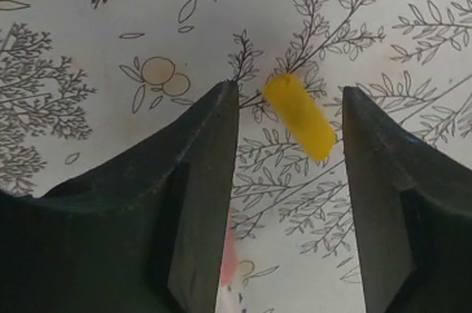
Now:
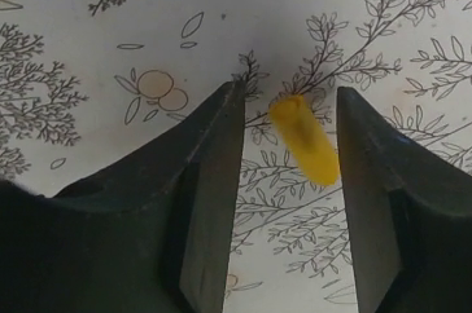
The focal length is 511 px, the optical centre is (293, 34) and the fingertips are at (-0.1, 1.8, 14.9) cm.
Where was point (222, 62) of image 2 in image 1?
[218, 44]
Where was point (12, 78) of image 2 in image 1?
[24, 76]
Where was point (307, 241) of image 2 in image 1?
[317, 218]
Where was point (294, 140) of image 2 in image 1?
[292, 118]
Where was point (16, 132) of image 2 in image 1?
[30, 130]
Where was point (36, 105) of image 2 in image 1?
[48, 101]
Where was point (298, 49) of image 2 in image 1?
[288, 25]
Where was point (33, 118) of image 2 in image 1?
[45, 114]
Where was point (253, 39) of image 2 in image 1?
[245, 18]
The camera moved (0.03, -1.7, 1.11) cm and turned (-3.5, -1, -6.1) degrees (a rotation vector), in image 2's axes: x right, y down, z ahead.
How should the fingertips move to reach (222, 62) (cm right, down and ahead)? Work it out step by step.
Same point in image 1: (218, 44)
Lens distortion: small
Without the rotation = (218, 44) rotated by (3.5, 1, 6.1) degrees = (228, 5)
Parallax in y = 5 - 62 = -57 px
Pixels from centre = 5 - 34 = -29 px
Depth = (focal length * move down - pixels from centre * move ahead) / parallax = (511 * (-1.7) - (-29) * 1.11) / (-57) = (-868.7 - (-32.19)) / (-57) = -836.51 / (-57) = 14.7 cm
Right of the camera = (x - centre x) * depth / focal length = (222 - 293) * 14.7 / 511 = -2.0 cm
Down from the camera = (y - centre y) * depth / focal length = (62 - 34) * 14.7 / 511 = 0.8 cm
From the fingertips = (right, down, depth) - fingertips = (-2.0, 0.8, 14.7) - (-0.1, 1.8, 14.9) = (-1.9, -1.0, -0.2) cm
Between the fingers? maybe
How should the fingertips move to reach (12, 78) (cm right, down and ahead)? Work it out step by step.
Same point in image 1: (24, 76)
Lens distortion: small
Without the rotation = (24, 76) rotated by (3.5, 1, 6.1) degrees = (34, 16)
Parallax in y = 16 - 78 = -62 px
Pixels from centre = 16 - 34 = -18 px
Depth = (focal length * move down - pixels from centre * move ahead) / parallax = (511 * (-1.7) - (-18) * 1.11) / (-62) = (-868.7 - (-19.98)) / (-62) = -848.72 / (-62) = 13.7 cm
Right of the camera = (x - centre x) * depth / focal length = (12 - 293) * 13.7 / 511 = -7.5 cm
Down from the camera = (y - centre y) * depth / focal length = (78 - 34) * 13.7 / 511 = 1.2 cm
From the fingertips = (right, down, depth) - fingertips = (-7.5, 1.2, 13.7) - (-0.1, 1.8, 14.9) = (-7.4, -0.6, -1.2) cm
Between the fingers? no
